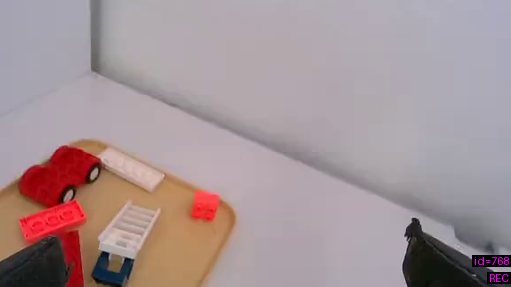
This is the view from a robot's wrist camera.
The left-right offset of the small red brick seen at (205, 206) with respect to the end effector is 0.037m to the left.
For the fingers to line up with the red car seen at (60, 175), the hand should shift 0.215m to the left.
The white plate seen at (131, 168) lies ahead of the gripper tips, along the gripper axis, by 0.344m.
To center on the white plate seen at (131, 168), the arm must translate left.
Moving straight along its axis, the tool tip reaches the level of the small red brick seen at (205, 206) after 0.284m.
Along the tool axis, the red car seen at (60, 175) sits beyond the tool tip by 0.288m.
